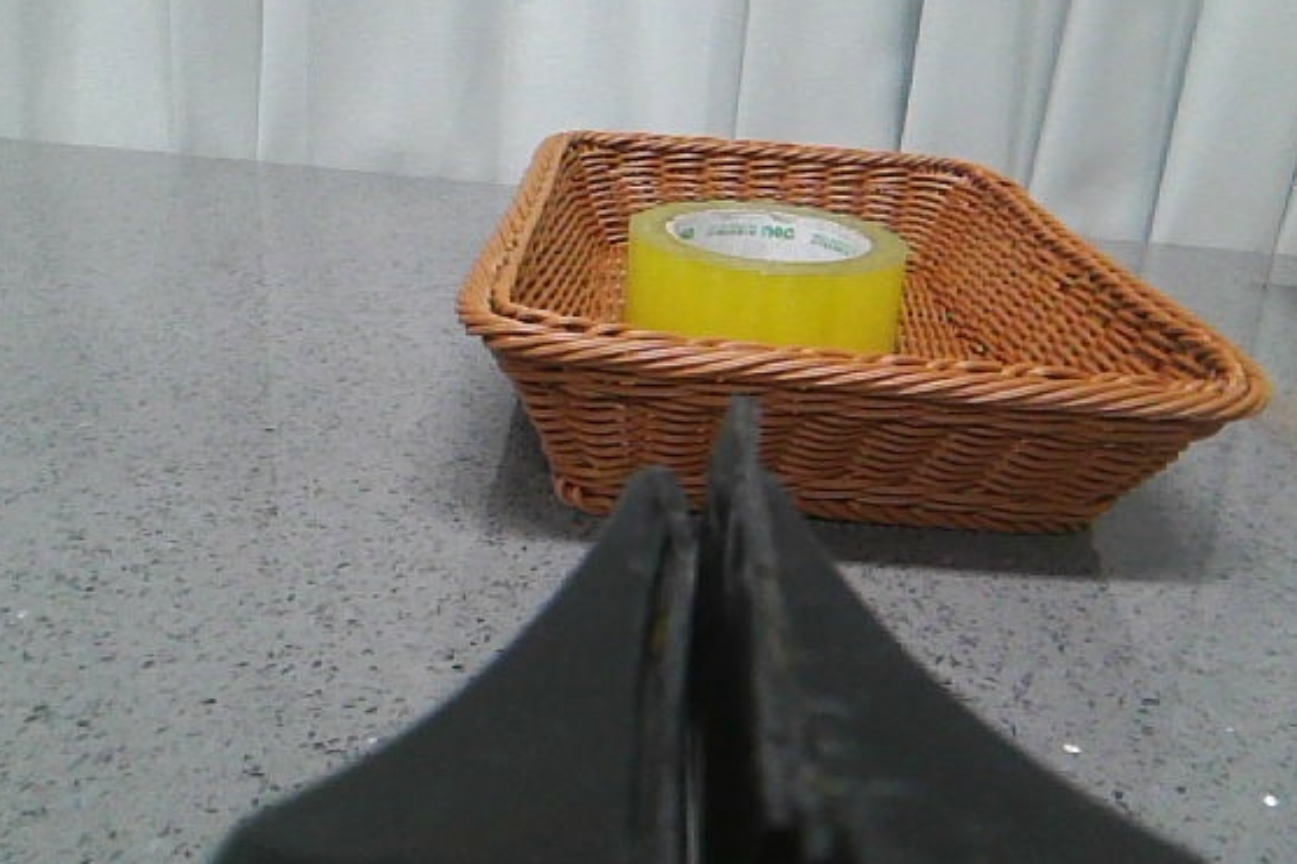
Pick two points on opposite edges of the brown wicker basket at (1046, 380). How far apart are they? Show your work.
Real size ~ 24.1 cm
Edges: (458, 315), (1238, 350)
Apparent size = sqrt((1238 - 458)**2 + (350 - 315)**2) = 781 px
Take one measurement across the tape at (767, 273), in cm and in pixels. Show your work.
Real size ~ 10.4 cm
Edges: (629, 260), (902, 284)
Apparent size = sqrt((902 - 629)**2 + (284 - 260)**2) = 274 px
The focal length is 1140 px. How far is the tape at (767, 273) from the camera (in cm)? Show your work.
Distance from the camera = focal length * real size / apparent size = 1140 * 10.4 / 274 = 43.3 cm
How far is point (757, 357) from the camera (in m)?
0.310
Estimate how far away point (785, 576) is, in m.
0.091
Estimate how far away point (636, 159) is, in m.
0.618
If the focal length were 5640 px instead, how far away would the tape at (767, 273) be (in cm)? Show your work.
Distance from the camera = focal length * real size / apparent size = 5640 * 10.4 / 274 = 214.1 cm
